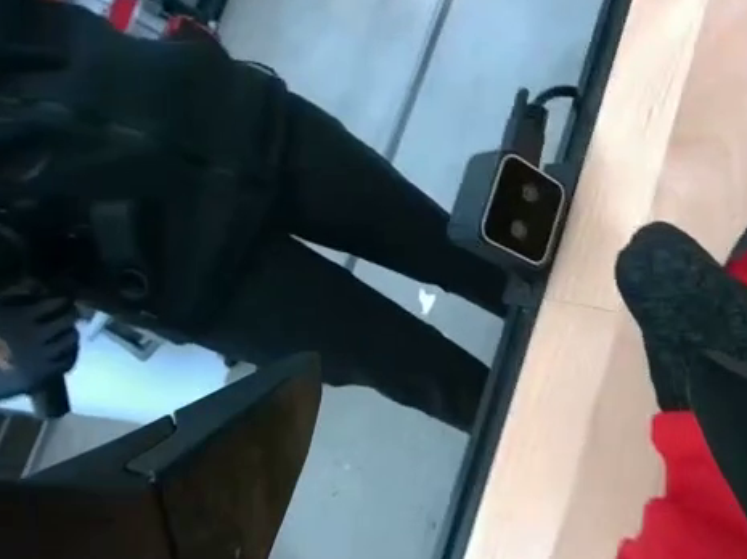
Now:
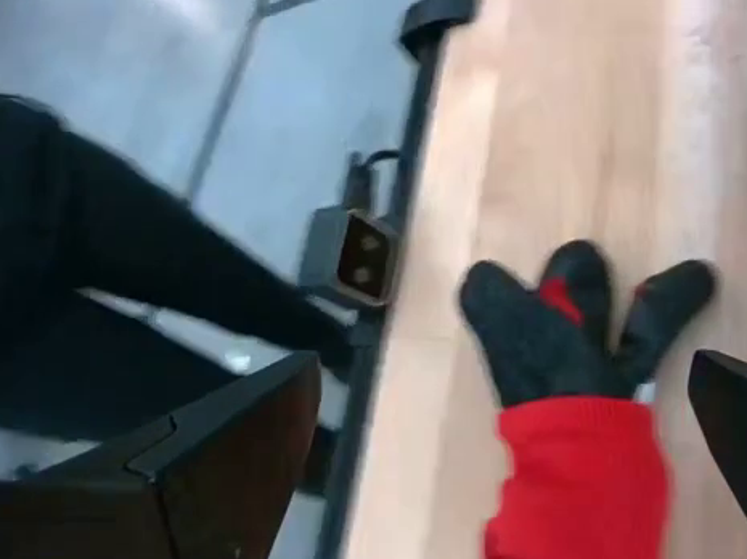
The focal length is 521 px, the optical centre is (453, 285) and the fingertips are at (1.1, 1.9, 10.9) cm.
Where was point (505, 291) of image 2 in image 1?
[678, 264]
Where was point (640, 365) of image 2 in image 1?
out of view
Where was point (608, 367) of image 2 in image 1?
out of view
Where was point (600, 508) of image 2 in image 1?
out of view
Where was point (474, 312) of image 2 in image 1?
[634, 287]
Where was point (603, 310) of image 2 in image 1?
out of view
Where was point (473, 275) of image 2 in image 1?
[637, 241]
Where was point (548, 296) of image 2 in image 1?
[741, 275]
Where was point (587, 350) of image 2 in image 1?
out of view
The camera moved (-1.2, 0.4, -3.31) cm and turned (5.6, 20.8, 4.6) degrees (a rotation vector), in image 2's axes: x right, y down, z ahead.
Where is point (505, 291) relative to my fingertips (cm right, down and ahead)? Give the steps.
In image 1: (678, 264)
Lens distortion: small
Corrected for the turn = (678, 264) rotated by (-5.6, -20.8, -4.6) degrees = (476, 306)
Shift in x = 476 - 505 = -29 px
Pixels from centre = 476 - 453 = 23 px
Depth = (focal length * move right - pixels from centre * move ahead) / shift = (521 * (-1.2) - 23 * (-3.31)) / (-29) = (-625.2 - (-76.13)) / (-29) = -549.07 / (-29) = 18.9 cm
Right of the camera = (x - centre x) * depth / focal length = (505 - 453) * 18.9 / 521 = 1.9 cm
Down from the camera = (y - centre y) * depth / focal length = (291 - 285) * 18.9 / 521 = 0.2 cm
From the fingertips = (right, down, depth) - fingertips = (1.9, 0.2, 18.9) - (1.1, 1.9, 10.9) = (0.8, -1.7, 8.0) cm
Between the fingers? no
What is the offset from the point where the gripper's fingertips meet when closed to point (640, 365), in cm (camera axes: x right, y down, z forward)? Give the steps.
In image 1: out of view, so can't triangulate
Depth by eye: about 18.4 cm
Right of the camera = (x - centre x) * depth / focal length = (640 - 453) * 18.4 / 521 = 6.6 cm
Down from the camera = (y - centre y) * depth / focal length = (365 - 285) * 18.4 / 521 = 2.8 cm
From the fingertips = (right, down, depth) - fingertips = (6.6, 2.8, 18.4) - (1.1, 1.9, 10.9) = (5.5, 0.9, 7.5) cm
Between the fingers? no
